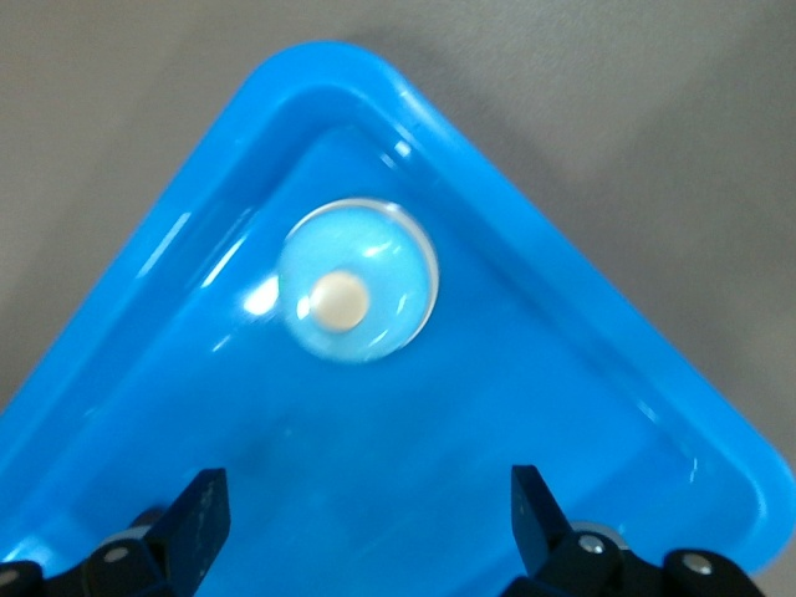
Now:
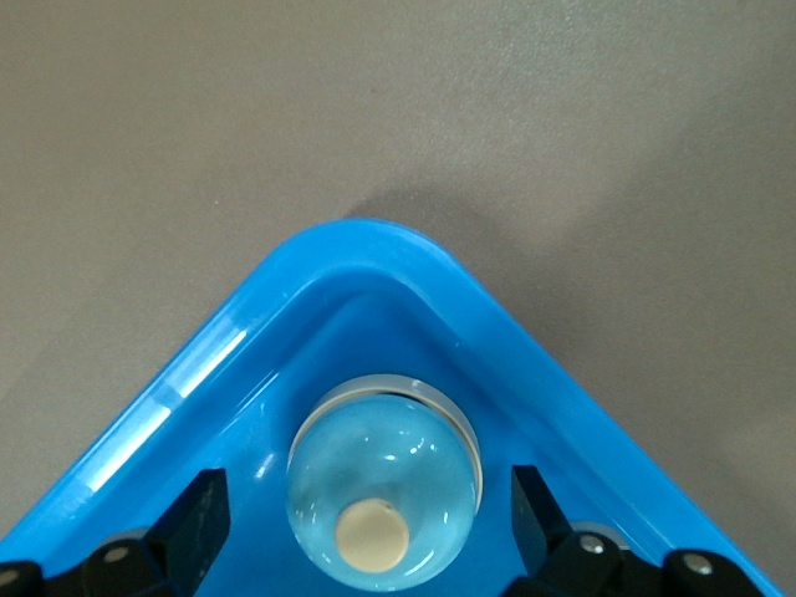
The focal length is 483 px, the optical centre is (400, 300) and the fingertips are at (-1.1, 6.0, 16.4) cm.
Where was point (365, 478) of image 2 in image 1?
[337, 262]
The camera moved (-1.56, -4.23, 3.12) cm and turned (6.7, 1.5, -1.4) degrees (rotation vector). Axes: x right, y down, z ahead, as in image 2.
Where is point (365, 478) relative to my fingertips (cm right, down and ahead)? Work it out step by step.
In image 1: (337, 262)
Lens distortion: small
With the camera's turn undone = (337, 262) rotated by (-6.7, -1.5, 1.4) degrees = (325, 317)
Parallax in y = 317 − 478 = -161 px
Pixels from centre = 317 − 300 = 17 px
Depth = (focal length × move down − pixels from centre × move ahead) ÷ parallax = (483 × (-4.23) − 17 × 3.12) ÷ (-161) = (-2043.09 − 53.04) ÷ (-161) = -2096.13 ÷ (-161) = 13.0 cm
Right of the camera = (x − centre x) × depth ÷ focal length = (365 − 400) × 13.0 ÷ 483 = -0.9 cm
Down from the camera = (y − centre y) × depth ÷ focal length = (478 − 300) × 13.0 ÷ 483 = 4.8 cm
Offset = (right, down, depth) − fingertips = (-0.9, 4.8, 13.0) − (-1.1, 6.0, 16.4) = (0.2, -1.2, -3.4) cm
Between the fingers? maybe
